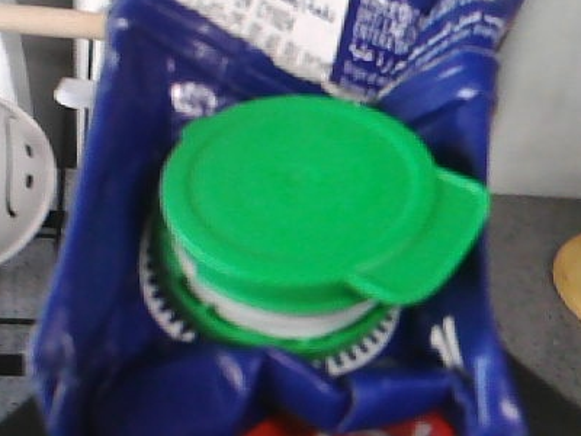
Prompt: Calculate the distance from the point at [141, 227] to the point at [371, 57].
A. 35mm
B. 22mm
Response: A

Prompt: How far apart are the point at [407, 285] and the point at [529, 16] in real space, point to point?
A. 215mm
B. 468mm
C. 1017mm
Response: B

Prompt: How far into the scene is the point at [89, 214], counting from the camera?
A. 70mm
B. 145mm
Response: A

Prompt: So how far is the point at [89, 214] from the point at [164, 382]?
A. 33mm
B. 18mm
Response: B

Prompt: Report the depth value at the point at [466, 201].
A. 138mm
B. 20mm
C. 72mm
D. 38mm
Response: C

